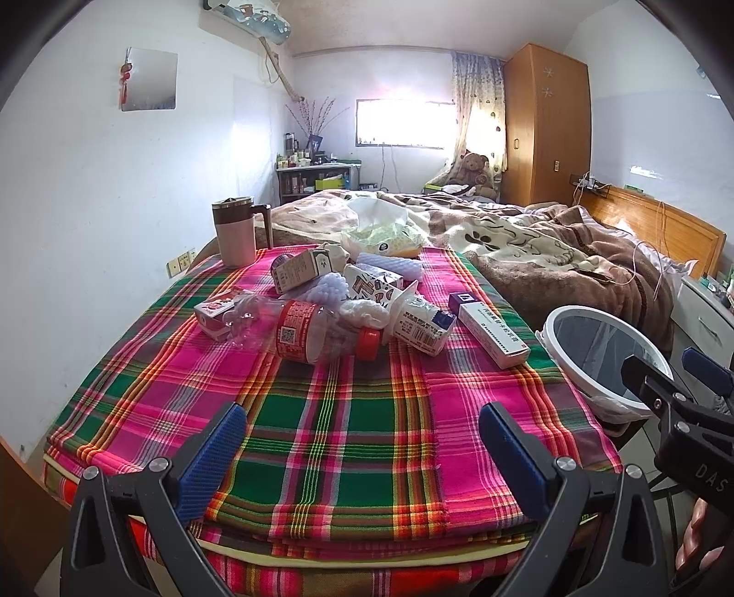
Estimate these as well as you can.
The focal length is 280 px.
Input: The spot at (178, 126) — depth? Round it.
Output: roughly 102cm
Input: If you stretched a string from the white paper cup located at (422, 323) straight to the brown lid located at (233, 209), how long would it be? Round it.
Output: roughly 42cm
Input: How far into the scene is the brown lid located at (233, 209), counting from the camera? Round it.
Output: roughly 46cm
Input: Can you measure the red cap located at (369, 345) to the spot at (185, 243)? Round it.
Output: roughly 158cm
Input: Which one's further back, the red cap located at (369, 345) or the plaid blanket located at (349, 427)?
Output: the red cap
Input: Depth estimate for the white paper cup located at (422, 323), please. Round it.
Output: roughly 27cm
Input: Depth to the spot at (343, 258), please. Round it.
Output: roughly 32cm
